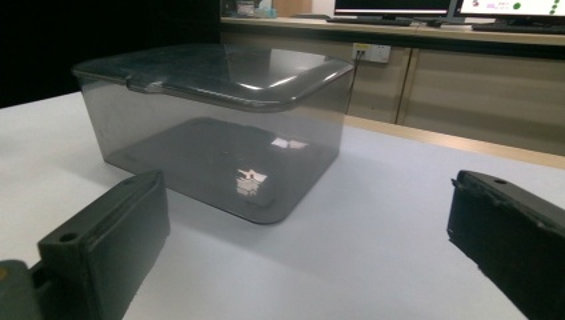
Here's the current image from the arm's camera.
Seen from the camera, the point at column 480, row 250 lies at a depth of 8.1 centimeters.
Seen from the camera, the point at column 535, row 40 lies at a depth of 84.7 centimeters.
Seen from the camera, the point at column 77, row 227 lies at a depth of 5.9 centimeters.
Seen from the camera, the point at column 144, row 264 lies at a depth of 7.5 centimeters.
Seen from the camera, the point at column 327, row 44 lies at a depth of 143.6 centimeters.
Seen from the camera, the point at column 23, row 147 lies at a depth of 34.0 centimeters.
